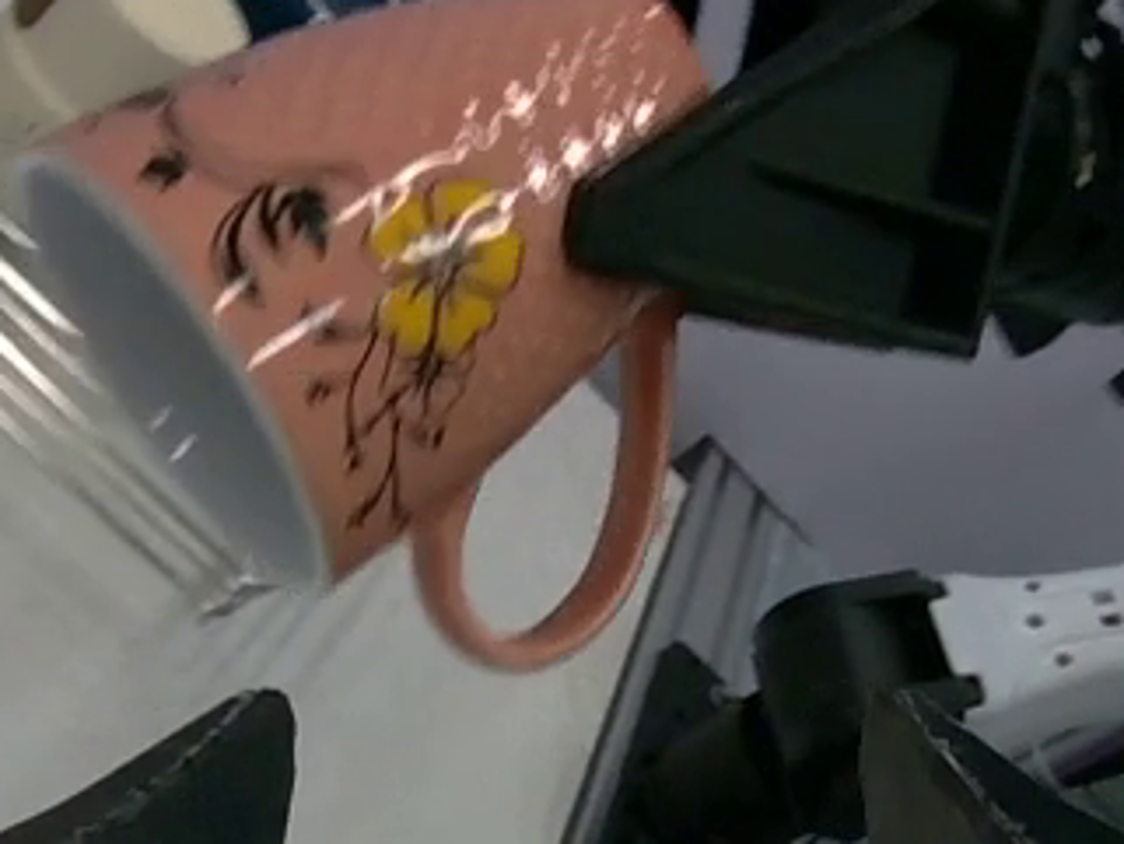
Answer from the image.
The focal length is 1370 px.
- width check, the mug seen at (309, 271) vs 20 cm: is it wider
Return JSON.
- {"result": false}
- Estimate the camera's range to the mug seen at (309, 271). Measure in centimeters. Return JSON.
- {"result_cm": 19.0}
